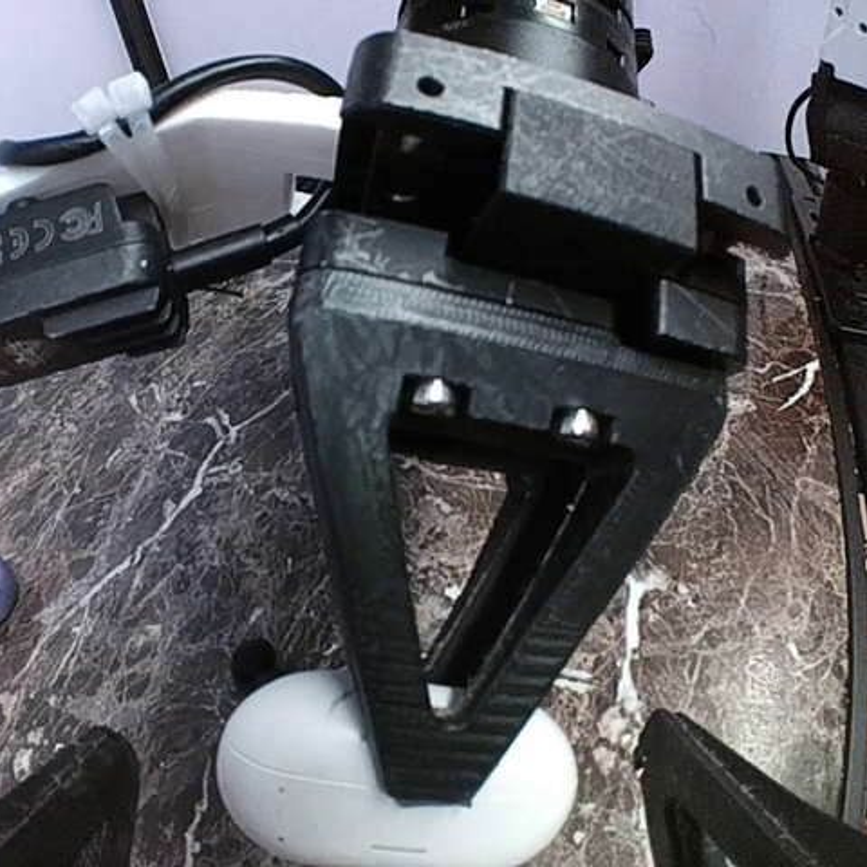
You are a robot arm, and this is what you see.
1. With the gripper held still, would the case at (298, 786) need to move right to line up with it? Reply YES or NO.
YES
2. Considering only straight-line distance, is the small black bud more than 9 cm from the gripper's fingertips? Reply YES or NO.
YES
